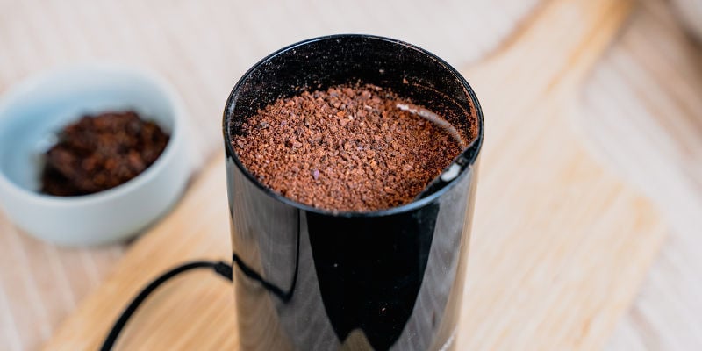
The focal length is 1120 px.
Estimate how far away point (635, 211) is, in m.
0.446
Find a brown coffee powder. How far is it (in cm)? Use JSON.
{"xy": [345, 148], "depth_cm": 33.3}
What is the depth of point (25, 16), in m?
0.559
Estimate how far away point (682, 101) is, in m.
0.527
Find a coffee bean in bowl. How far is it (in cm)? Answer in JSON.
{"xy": [101, 154], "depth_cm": 47.0}
